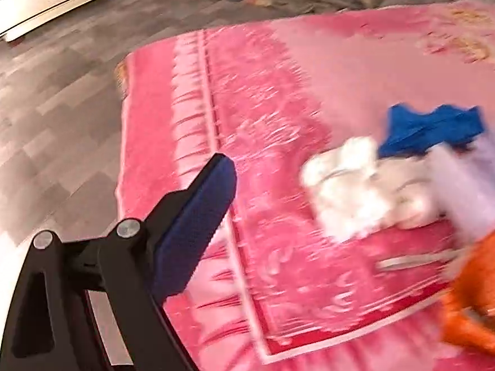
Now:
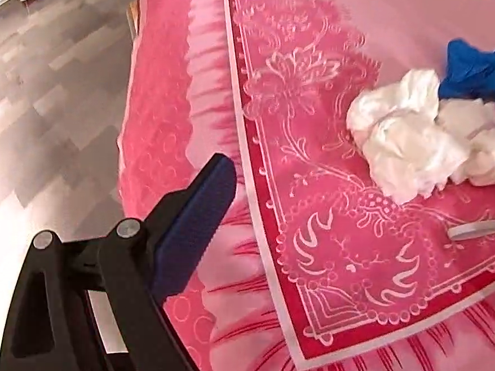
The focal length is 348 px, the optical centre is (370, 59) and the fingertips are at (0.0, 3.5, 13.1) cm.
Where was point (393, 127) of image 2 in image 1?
[333, 185]
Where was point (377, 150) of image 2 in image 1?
[322, 202]
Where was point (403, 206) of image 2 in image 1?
[343, 244]
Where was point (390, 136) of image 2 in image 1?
[332, 192]
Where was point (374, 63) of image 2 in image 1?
[327, 129]
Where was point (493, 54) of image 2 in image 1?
[428, 116]
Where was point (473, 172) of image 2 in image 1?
[399, 218]
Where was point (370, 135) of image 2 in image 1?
[318, 190]
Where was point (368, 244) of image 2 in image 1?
[316, 272]
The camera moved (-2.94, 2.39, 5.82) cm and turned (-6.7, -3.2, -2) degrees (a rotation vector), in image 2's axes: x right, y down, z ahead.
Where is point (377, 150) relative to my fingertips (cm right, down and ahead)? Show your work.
Match in image 1: (322, 202)
Lens distortion: too large to triangulate
Depth ≈ 19.4 cm
Right of the camera = (x - centre x) · depth / focal length = (377 - 370) · 19.4 / 348 = 0.4 cm
Down from the camera = (y - centre y) · depth / focal length = (150 - 59) · 19.4 / 348 = 5.1 cm
Offset = (right, down, depth) - fingertips = (0.4, 5.1, 19.4) - (0.0, 3.5, 13.1) = (0.4, 1.6, 6.3) cm
Between the fingers? no
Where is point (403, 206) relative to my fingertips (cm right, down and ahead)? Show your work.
Match in image 1: (343, 244)
Lens distortion: too large to triangulate
Depth ≈ 19.1 cm
Right of the camera ≈ 1.9 cm
Down from the camera ≈ 8.6 cm
Offset = (right, down, depth) - fingertips = (1.9, 8.6, 19.1) - (0.0, 3.5, 13.1) = (1.9, 5.1, 6.0) cm
Between the fingers? no
